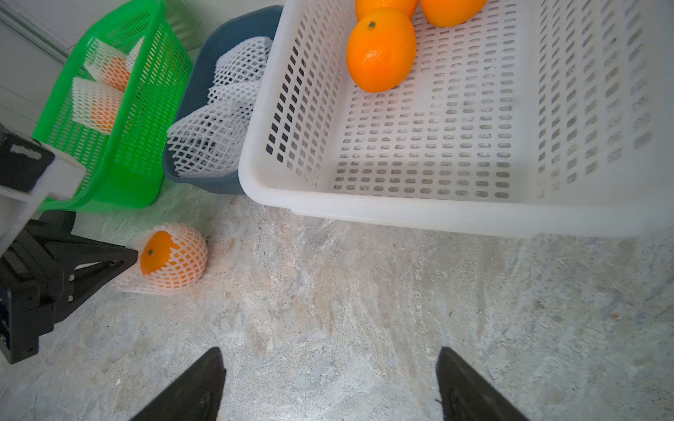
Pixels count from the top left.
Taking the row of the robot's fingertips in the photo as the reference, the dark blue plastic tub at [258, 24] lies above it.
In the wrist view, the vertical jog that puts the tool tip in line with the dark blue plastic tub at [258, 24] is 176 mm up.
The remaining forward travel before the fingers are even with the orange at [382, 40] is 234 mm.
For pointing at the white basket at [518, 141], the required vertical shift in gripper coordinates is up.
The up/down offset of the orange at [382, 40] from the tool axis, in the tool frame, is 136 mm up.
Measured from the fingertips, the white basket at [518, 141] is 251 mm away.
